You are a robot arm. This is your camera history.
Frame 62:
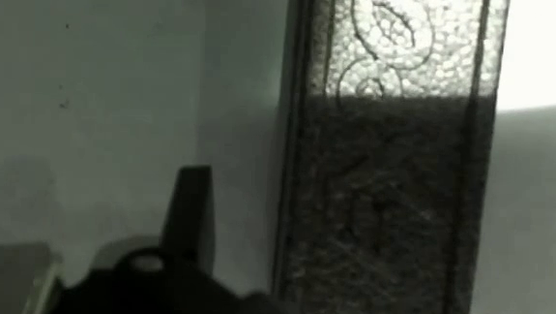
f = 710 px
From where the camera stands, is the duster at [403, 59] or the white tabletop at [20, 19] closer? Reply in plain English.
That would be the duster.
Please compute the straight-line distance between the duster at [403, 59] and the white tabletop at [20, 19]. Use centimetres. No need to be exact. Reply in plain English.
Straight line: 11 cm.
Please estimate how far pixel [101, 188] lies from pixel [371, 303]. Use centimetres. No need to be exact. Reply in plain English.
Around 9 cm.
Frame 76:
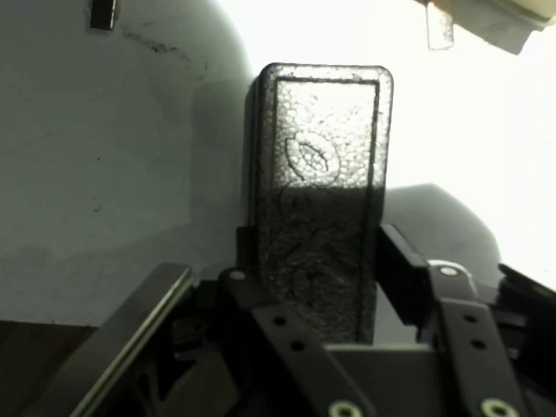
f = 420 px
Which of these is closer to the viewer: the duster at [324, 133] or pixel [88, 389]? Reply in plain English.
That's pixel [88, 389].
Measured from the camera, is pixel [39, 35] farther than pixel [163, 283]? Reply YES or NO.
YES.
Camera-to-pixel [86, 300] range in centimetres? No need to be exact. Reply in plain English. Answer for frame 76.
About 19 cm from the camera.
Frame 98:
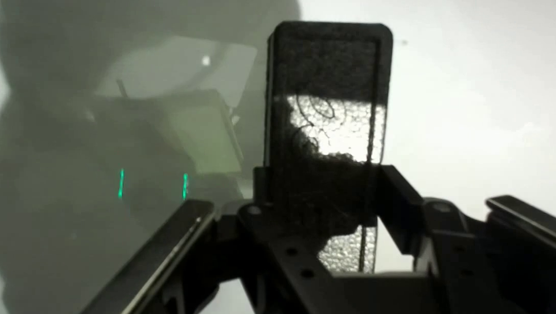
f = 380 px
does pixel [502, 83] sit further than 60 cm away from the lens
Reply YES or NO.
NO.
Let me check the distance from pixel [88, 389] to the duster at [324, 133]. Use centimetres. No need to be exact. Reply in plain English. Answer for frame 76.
approx 12 cm
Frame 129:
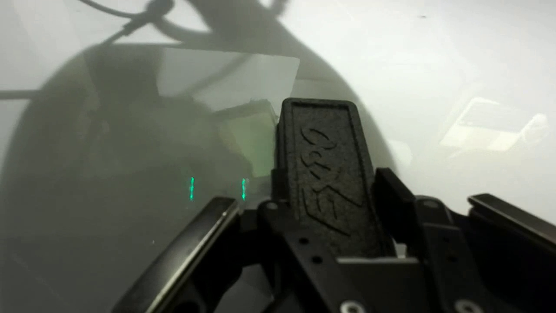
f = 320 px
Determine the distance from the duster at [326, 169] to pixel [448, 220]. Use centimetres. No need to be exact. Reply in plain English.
I get 7 cm.
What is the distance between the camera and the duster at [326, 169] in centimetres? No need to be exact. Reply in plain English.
Roughly 17 cm.
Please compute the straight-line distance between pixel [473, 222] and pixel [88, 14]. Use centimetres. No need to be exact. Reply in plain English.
They're about 35 cm apart.
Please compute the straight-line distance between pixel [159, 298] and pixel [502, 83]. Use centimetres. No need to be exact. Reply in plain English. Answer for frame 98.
Just about 41 cm.
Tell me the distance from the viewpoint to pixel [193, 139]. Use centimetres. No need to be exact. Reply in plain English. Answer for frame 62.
I'd estimate 21 cm.
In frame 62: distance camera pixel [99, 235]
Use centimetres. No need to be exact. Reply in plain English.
Estimated at 21 cm.
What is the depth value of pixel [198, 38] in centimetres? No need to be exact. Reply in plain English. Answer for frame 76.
Close to 18 cm.
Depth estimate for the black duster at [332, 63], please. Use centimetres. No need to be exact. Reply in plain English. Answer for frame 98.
Roughly 16 cm from the viewpoint.
